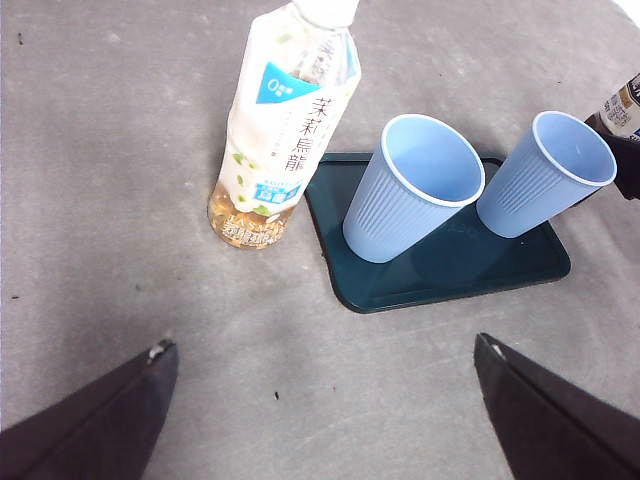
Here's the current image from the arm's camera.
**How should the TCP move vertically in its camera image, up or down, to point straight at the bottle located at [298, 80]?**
up

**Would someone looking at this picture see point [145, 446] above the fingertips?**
no

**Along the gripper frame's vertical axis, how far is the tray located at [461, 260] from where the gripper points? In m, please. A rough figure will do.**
down by 0.10

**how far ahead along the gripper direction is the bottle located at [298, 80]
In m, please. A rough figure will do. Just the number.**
0.14

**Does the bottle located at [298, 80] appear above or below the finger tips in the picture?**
above

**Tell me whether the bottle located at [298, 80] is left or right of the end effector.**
left

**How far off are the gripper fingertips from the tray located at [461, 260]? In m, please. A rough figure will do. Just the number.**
0.33

